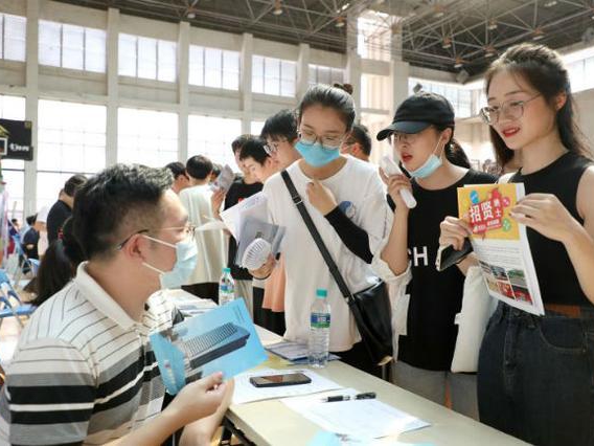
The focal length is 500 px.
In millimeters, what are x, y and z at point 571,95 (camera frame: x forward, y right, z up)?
(1335, 732, 339)

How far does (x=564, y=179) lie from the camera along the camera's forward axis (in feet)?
4.07

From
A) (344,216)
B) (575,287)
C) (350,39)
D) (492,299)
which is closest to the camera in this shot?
(575,287)

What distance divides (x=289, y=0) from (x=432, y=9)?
3976mm

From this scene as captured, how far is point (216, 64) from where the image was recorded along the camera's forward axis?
48.0 ft

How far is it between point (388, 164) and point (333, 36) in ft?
47.8

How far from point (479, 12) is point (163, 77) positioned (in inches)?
355

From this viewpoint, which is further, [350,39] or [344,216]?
[350,39]

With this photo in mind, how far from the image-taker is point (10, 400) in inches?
39.2

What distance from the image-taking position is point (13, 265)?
351 inches

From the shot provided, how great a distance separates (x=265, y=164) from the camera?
314 cm

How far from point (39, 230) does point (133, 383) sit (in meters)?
8.33

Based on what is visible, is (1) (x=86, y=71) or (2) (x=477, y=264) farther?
(1) (x=86, y=71)

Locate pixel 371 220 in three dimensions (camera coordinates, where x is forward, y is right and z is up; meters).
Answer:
(1.91, 0.28, 0.01)

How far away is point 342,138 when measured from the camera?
6.33 feet

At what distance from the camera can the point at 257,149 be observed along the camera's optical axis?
3.16 m

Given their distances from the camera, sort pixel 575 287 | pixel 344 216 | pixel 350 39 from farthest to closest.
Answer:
pixel 350 39
pixel 344 216
pixel 575 287

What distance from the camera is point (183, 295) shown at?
140 inches

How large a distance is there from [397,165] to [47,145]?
42.6ft

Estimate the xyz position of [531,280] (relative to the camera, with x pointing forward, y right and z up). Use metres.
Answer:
(1.17, 0.55, -0.13)

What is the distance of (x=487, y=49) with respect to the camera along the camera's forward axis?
50.7ft

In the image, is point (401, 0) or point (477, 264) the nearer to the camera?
point (477, 264)

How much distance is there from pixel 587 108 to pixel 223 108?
1021cm
